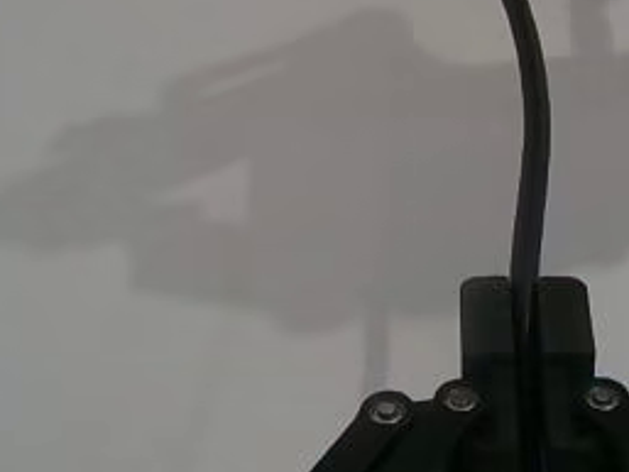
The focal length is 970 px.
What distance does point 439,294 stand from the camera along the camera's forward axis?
0.25 meters

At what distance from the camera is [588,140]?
0.847ft

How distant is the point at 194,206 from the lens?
0.955 feet

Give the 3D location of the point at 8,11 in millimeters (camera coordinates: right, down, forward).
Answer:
(-104, -78, 357)

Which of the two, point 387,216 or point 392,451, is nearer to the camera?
point 392,451

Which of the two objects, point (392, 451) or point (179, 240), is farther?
point (179, 240)

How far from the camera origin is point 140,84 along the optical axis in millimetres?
322

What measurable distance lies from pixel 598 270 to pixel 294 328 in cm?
8.2

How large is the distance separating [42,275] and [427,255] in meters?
0.11

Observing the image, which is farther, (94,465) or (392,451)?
(94,465)

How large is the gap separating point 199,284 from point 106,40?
0.10 m

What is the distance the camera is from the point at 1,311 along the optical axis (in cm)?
29.4

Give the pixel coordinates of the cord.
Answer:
(529,113)

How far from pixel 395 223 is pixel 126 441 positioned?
9.1 centimetres

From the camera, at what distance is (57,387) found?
277 millimetres

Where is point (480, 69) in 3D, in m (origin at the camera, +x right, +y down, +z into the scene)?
(0.049, -0.049, 0.281)

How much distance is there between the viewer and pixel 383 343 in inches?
9.95

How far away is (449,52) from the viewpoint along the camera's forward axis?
28.7cm
